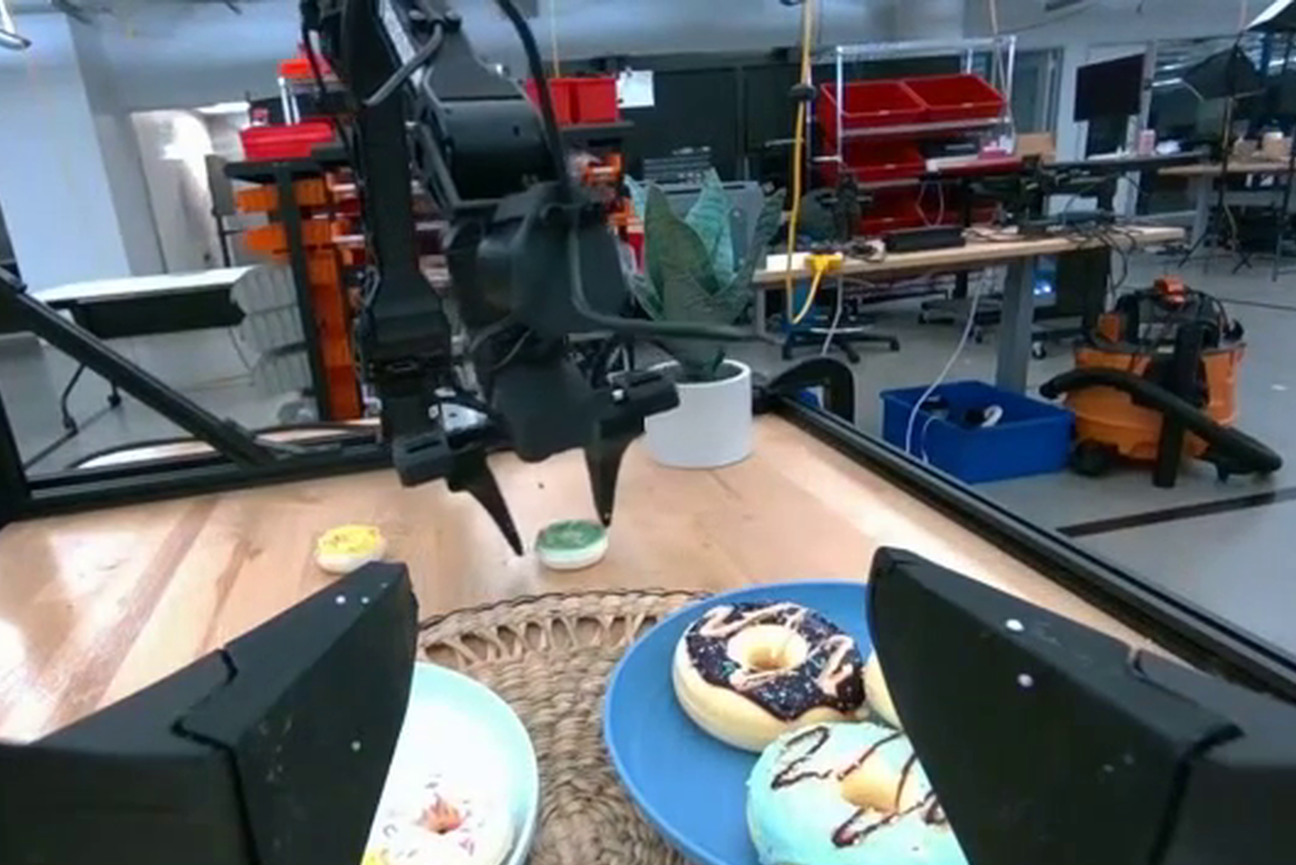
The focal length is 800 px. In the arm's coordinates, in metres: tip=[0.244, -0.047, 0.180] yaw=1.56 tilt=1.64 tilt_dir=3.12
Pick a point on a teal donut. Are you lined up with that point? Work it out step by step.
Teal donut: at (819, 834)
Where the gripper would land if lowered straight down: below the image
Gap right in the image ≈ 0.054 m
Gap up in the image ≈ 0.102 m
Image right, in the arm's axes = (cos(yaw), sin(yaw)) = (cos(1.56), sin(1.56)) = (0.011, 1.000)
Image up, in the arm's axes = (-sin(yaw), cos(yaw)) = (-1.000, 0.011)
Move = gap right * image right + gap up * image up = 0.054 * (0.011, 1.000) + 0.102 * (-1.000, 0.011) = (-0.101, 0.055) m
Goal = tip + move = (0.244, -0.047) + (-0.101, 0.055) = (0.143, 0.008) m
Length of the move = sqrt((-0.101)^2 + 0.055^2) = 0.115 m
Lined up (within 0.02 m)? 0.115 >= 0.02, so no
